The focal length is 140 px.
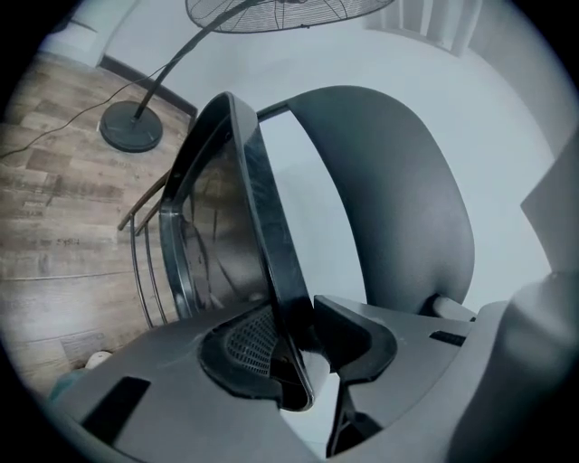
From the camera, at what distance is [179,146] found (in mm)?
699
